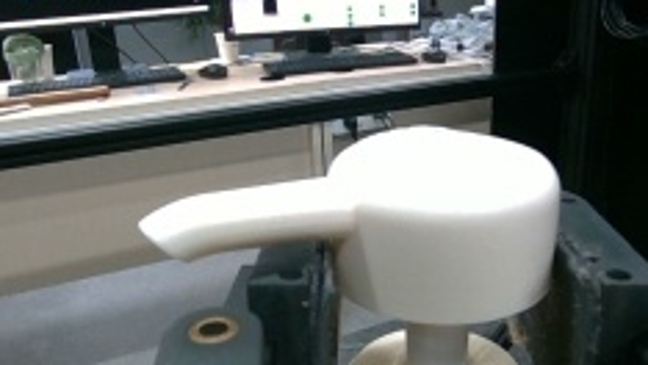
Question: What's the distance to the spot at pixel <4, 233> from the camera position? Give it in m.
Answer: 1.401

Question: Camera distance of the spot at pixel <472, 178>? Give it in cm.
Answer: 8.2

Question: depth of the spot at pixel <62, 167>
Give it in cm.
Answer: 140.0

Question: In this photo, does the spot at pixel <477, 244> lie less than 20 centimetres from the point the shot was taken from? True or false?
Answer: true

